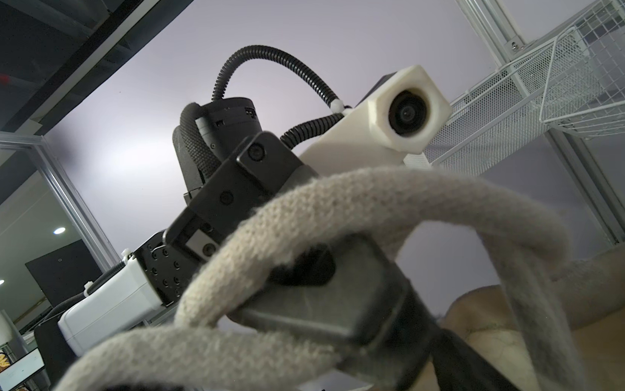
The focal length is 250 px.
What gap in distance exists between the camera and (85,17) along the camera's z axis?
184.5cm

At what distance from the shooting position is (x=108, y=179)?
25.50 inches

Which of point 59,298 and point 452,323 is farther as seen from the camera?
point 59,298

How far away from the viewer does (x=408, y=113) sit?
0.13 meters

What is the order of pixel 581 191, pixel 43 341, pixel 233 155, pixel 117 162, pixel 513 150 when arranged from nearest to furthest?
pixel 233 155 → pixel 43 341 → pixel 513 150 → pixel 581 191 → pixel 117 162

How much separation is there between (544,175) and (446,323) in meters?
0.52

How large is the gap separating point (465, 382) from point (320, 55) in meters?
0.60

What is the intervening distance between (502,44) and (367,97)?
1.825 ft

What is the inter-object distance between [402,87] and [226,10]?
628 millimetres

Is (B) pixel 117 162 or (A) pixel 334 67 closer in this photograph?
(A) pixel 334 67

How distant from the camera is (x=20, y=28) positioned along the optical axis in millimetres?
1673

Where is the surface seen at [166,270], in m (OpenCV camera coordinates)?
(-0.130, 0.063, 0.224)

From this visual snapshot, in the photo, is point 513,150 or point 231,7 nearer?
point 513,150

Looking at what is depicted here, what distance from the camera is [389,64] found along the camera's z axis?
1.816 ft

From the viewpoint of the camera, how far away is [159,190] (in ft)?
2.07

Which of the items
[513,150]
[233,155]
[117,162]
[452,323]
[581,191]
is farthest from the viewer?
[117,162]

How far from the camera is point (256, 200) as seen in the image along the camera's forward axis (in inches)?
4.70

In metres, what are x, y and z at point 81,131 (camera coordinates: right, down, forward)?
(-0.595, -0.154, 0.649)

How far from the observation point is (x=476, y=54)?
0.53 meters

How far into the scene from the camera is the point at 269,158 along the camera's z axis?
11.6 centimetres

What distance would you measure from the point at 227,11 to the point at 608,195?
88.1 centimetres

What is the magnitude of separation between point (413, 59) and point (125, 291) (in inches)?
24.24

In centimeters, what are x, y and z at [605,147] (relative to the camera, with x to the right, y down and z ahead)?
(54.0, -8.3, 47.2)
